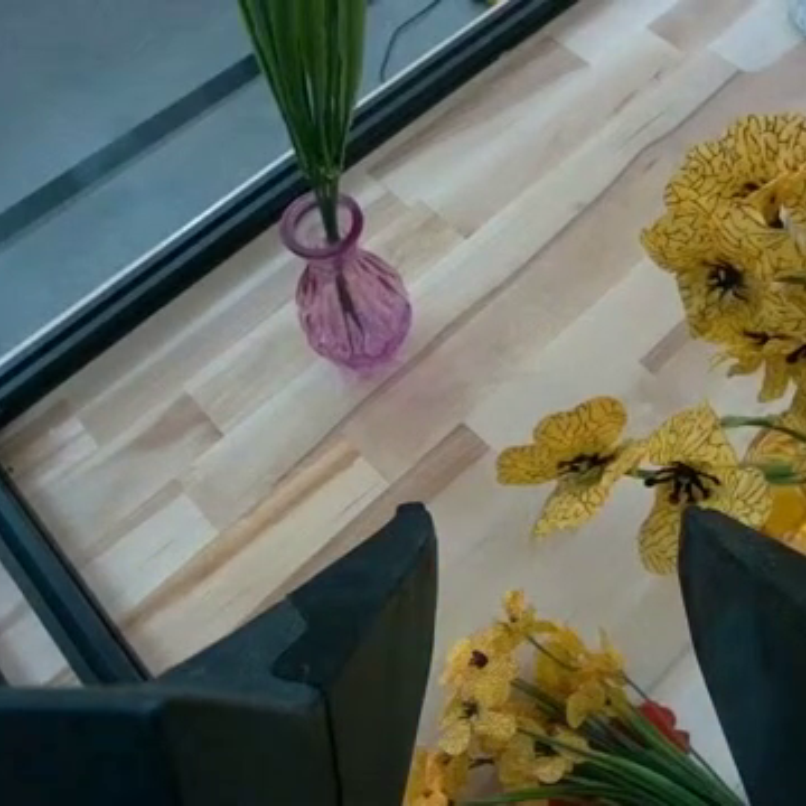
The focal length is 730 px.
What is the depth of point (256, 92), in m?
1.667
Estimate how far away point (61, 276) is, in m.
1.475
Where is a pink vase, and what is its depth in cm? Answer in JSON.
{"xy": [357, 314], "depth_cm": 36.6}
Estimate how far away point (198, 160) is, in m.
1.588
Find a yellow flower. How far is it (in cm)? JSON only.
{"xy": [574, 455], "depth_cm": 14.1}
